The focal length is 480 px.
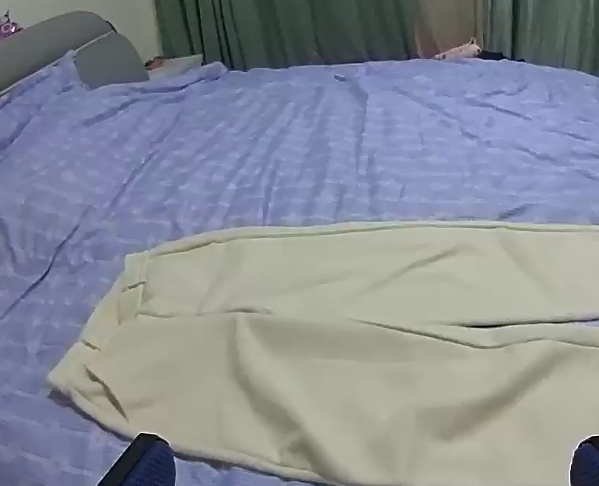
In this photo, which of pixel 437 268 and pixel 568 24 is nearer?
pixel 437 268

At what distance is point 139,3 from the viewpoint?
7.997 feet

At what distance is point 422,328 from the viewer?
0.57 meters

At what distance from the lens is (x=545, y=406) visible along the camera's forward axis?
468 millimetres

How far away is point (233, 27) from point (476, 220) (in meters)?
2.10

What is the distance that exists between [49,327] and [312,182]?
550mm

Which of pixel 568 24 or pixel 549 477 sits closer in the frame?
pixel 549 477

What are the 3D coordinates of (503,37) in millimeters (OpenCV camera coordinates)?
(984, -1074, 2130)

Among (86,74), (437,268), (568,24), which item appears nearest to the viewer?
(437,268)

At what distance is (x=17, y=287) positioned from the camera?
2.707ft

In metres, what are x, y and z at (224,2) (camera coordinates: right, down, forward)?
(-0.432, -1.277, 2.324)

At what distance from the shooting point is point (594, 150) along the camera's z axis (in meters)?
0.95

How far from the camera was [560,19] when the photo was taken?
1.98m

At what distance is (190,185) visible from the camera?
99.3 centimetres

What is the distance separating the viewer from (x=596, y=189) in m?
0.81

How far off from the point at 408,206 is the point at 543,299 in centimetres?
29.9

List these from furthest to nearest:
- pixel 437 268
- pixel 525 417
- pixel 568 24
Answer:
pixel 568 24 → pixel 437 268 → pixel 525 417

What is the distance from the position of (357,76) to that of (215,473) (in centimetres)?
130.6

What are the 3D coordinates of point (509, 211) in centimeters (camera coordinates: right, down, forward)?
(36.0, -6.0, 77.7)

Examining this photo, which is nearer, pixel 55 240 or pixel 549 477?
pixel 549 477

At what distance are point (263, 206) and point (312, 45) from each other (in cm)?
185.9

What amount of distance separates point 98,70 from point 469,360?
164.1 cm

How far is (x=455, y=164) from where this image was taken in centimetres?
92.8
